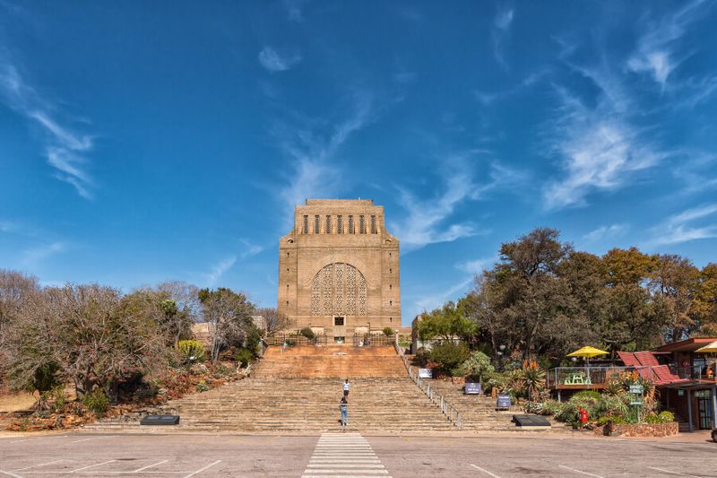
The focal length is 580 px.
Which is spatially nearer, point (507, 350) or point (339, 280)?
point (507, 350)

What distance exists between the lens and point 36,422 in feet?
72.8

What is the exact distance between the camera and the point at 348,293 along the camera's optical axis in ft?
225

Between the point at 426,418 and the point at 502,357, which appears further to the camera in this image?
the point at 502,357

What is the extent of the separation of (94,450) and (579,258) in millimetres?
34641

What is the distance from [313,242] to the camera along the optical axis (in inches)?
2734

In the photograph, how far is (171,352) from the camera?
29406 mm

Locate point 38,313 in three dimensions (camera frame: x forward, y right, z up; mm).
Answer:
(25562, -14135, -3291)

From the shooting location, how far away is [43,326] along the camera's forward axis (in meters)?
25.0

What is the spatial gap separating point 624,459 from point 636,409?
983cm

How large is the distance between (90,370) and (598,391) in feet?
78.9

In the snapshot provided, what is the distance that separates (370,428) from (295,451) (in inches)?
327

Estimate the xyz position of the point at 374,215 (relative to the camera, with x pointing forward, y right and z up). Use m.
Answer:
(71.44, 1.94, 2.88)

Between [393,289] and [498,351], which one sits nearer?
[498,351]

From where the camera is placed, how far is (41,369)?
24.9 meters

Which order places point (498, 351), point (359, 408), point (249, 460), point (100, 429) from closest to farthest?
point (249, 460) < point (100, 429) < point (359, 408) < point (498, 351)

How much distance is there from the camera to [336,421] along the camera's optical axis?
2456 cm

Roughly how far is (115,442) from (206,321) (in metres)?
32.7

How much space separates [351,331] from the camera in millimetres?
66875

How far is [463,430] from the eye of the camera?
2366 centimetres

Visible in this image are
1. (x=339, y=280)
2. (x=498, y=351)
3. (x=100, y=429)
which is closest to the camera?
(x=100, y=429)

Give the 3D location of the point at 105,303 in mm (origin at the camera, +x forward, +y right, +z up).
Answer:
(26484, -11605, -2958)

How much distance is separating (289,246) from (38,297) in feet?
139
